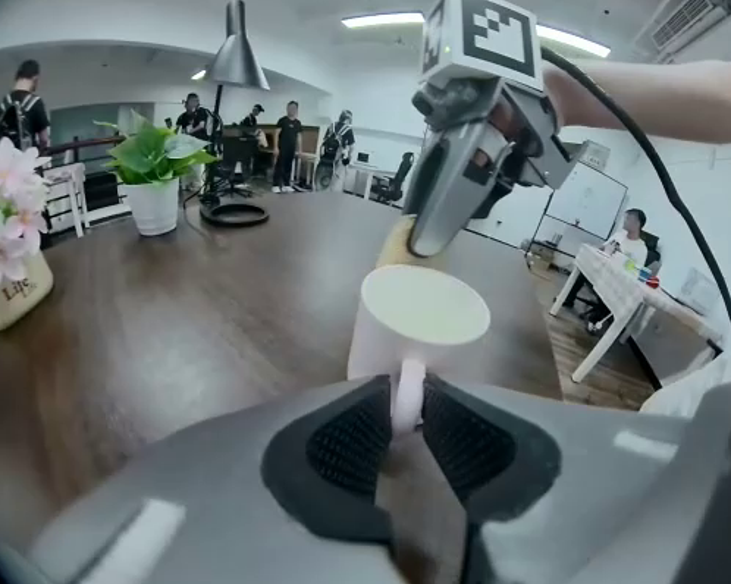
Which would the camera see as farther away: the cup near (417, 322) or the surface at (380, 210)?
The surface at (380, 210), by depth.
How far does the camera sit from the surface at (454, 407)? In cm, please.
Somewhere near 8.5 centimeters.
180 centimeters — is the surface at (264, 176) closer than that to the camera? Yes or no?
no
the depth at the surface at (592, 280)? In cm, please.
Approximately 113.8 centimeters.
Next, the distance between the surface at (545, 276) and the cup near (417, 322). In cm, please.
370.0 centimeters or so.
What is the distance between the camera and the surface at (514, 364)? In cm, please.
Depth: 20.9 centimeters.
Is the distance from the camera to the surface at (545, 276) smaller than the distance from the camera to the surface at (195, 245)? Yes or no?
no
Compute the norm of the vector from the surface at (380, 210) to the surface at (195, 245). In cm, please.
~55.8 centimeters
